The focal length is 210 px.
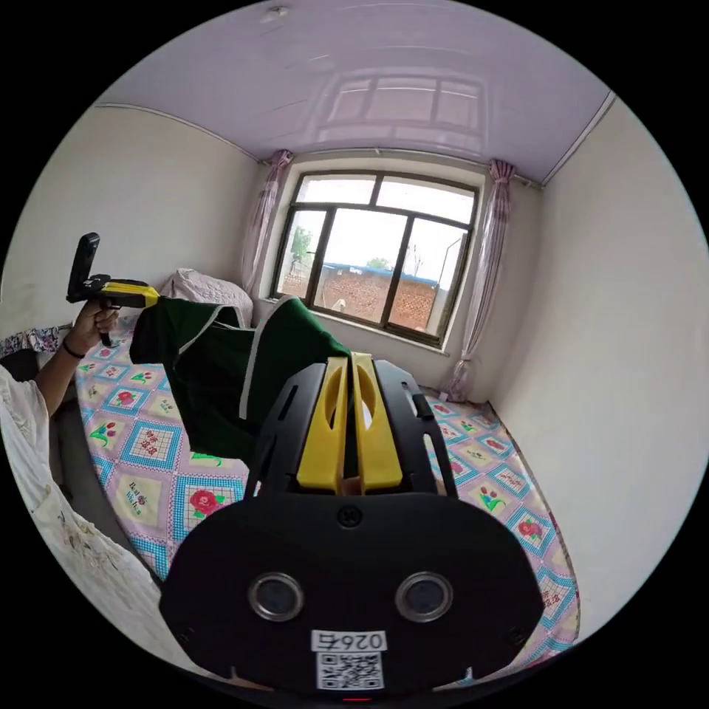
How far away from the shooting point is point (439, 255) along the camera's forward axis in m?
2.000

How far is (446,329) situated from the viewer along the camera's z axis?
212.8cm

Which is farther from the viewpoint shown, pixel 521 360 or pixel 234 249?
pixel 234 249

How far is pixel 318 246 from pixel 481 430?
2.646 meters

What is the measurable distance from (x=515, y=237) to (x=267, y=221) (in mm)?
2873

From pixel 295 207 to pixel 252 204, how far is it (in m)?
0.647

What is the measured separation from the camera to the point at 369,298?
7.684 ft

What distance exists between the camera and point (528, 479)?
0.933 meters

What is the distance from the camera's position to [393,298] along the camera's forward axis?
2.252m

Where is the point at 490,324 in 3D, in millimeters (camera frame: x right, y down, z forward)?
(1288, -364, 1768)

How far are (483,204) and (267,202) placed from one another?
2540mm

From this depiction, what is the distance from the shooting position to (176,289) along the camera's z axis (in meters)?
1.652

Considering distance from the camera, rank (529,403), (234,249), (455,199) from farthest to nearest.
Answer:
(234,249) > (455,199) > (529,403)

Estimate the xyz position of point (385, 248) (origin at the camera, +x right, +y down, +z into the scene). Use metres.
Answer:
(0.332, -1.279, 2.155)

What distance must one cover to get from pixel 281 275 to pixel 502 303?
2.674 meters

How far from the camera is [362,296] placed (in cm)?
236.4

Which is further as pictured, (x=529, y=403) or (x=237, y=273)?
(x=237, y=273)

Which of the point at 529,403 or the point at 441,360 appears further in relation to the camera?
the point at 441,360

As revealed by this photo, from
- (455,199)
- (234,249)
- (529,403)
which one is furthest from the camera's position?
(234,249)

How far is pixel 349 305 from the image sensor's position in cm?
243.3

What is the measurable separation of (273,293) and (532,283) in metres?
3.084

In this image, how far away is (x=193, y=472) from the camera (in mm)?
606

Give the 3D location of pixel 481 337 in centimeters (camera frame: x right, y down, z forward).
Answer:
(118.9, -24.1, 179.0)
